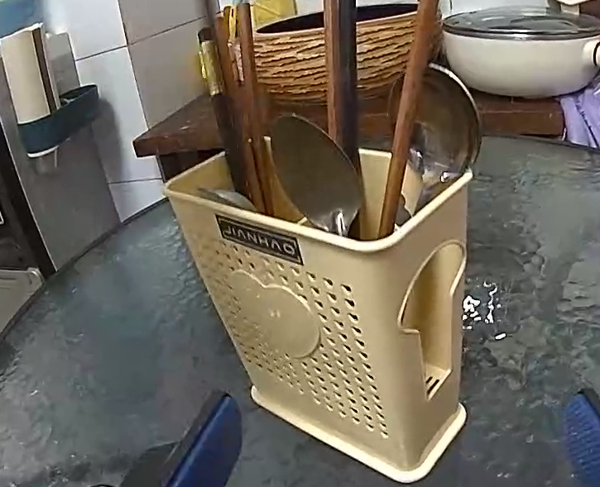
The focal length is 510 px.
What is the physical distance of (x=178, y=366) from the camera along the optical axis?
0.38 meters

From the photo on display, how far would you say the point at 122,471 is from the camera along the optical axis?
0.30 meters

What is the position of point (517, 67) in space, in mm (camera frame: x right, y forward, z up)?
(328, 708, 279)

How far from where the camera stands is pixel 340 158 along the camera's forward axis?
0.718 ft

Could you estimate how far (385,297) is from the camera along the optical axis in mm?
184

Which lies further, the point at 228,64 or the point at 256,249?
the point at 228,64

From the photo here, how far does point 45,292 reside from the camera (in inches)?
21.20

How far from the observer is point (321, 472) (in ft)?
0.90

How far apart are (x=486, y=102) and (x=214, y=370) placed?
0.64 meters

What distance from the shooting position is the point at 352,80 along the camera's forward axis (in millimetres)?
240

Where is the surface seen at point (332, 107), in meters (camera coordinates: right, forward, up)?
(0.014, 0.245, 0.067)

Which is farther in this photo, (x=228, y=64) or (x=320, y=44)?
(x=320, y=44)

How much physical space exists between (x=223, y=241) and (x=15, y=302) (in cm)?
103.7

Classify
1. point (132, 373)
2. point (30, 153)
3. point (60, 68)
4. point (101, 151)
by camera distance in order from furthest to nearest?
point (101, 151)
point (60, 68)
point (30, 153)
point (132, 373)

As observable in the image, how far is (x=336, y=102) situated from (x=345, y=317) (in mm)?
107

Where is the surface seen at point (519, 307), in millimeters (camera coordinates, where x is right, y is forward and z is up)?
(163, 354, -48)

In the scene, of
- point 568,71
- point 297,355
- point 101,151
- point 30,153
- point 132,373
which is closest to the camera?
point 297,355

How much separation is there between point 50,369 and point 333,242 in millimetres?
357

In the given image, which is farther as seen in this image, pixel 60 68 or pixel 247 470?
pixel 60 68

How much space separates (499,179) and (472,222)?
0.332 ft

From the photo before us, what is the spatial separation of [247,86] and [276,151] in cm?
8.1

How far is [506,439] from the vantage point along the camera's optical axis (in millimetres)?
260

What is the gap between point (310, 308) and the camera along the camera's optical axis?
0.22 m
